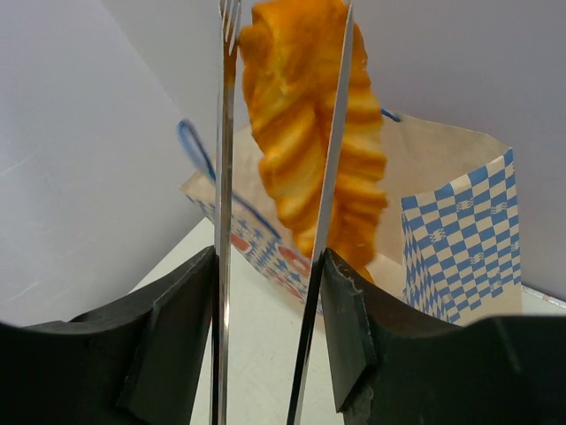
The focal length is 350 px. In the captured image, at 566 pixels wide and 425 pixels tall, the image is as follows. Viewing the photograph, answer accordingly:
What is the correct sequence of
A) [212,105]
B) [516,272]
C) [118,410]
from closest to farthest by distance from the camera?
[118,410]
[516,272]
[212,105]

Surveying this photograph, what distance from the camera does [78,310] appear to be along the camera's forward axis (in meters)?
0.743

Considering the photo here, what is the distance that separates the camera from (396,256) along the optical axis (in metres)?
0.512

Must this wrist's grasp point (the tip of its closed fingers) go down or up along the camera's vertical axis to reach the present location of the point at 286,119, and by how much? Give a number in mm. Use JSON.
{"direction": "up", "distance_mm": 55}

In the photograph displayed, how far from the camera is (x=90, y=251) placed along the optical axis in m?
0.728

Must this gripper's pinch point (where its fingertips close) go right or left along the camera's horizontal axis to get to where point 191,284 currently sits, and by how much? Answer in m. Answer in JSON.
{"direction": "left", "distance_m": 0.022}

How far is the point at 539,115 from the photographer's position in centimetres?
26.3

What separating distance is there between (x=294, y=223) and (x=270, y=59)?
0.215ft

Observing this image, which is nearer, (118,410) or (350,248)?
(118,410)

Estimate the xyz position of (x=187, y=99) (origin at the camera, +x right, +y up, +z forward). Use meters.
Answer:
(-0.193, 0.239, 0.699)

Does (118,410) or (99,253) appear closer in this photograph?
(118,410)

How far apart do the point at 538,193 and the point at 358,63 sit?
0.890 feet

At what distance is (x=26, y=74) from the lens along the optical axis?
582 mm

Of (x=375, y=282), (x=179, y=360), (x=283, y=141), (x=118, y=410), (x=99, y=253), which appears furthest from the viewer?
(x=99, y=253)

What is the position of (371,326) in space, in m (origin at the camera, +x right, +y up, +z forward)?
(0.018, -0.022, 0.071)

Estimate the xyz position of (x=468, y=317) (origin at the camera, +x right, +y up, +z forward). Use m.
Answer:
(0.182, -0.098, 0.337)

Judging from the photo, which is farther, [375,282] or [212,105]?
[212,105]

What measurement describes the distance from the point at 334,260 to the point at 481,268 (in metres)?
0.228

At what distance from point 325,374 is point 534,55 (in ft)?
1.334

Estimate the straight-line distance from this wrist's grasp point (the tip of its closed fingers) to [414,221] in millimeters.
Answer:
132

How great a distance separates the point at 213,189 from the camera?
1.127 feet

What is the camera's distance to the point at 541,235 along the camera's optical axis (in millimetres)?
353

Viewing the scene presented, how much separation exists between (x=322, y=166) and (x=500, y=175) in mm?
150

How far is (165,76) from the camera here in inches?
27.05

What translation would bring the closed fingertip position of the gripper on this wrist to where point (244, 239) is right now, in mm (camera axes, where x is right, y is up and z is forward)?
(-32, -5, 196)

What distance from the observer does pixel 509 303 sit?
1.136 ft

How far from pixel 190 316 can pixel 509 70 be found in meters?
0.281
